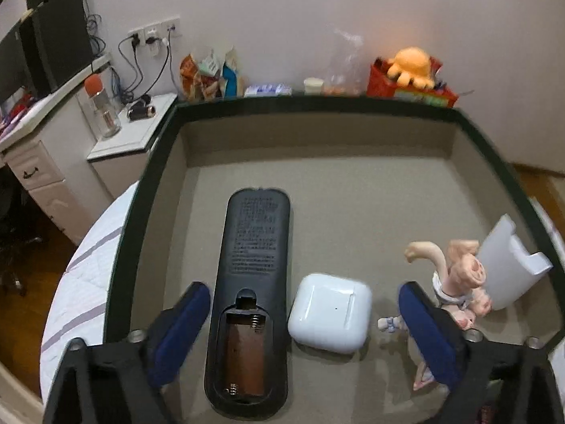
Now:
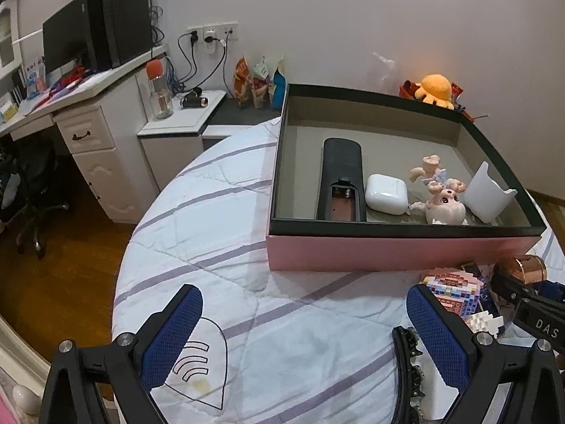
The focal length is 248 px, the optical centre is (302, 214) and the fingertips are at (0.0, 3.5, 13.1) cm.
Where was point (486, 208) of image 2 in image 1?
[506, 290]
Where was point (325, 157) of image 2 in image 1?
[225, 239]
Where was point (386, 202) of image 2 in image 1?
[326, 338]
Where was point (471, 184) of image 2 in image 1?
[485, 250]
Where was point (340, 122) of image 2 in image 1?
[268, 147]
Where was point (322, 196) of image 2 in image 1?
[210, 333]
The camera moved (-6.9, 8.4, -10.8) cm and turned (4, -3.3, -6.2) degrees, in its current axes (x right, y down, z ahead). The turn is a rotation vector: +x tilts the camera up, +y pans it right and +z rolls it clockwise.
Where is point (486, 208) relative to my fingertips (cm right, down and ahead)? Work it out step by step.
Same point in image 1: (506, 290)
Lens distortion: too large to triangulate
Estimated depth ≈ 21.3 cm
Right of the camera ≈ 20.0 cm
Down from the camera ≈ -0.7 cm
Offset = (right, down, depth) - fingertips = (20.0, -0.7, 21.3) - (0.0, 3.5, 13.1) = (20.0, -4.2, 8.2) cm
Would the fingertips close on that exact spot? no
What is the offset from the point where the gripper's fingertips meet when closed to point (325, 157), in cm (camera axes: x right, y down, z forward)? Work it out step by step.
Same point in image 1: (225, 239)
Lens distortion: small
Without the rotation = (225, 239) rotated by (-4, 3.3, 6.2) degrees = (237, 248)
Disparity in y = 248 - 157 = 91 px
Pixels from centre = 248 - 214 = 34 px
Depth = (focal length × move down - pixels from centre × move ahead) / disparity = (248 × 8.4 - 34 × (-10.8)) / 91 = (2083.2 - (-367.2)) / 91 = 2450.4 / 91 = 26.9 cm
Right of the camera ≈ 2.6 cm
Down from the camera ≈ -6.4 cm
Offset = (right, down, depth) - fingertips = (2.6, -6.4, 26.9) - (0.0, 3.5, 13.1) = (2.6, -9.9, 13.8) cm
Would the fingertips close on that exact spot? no
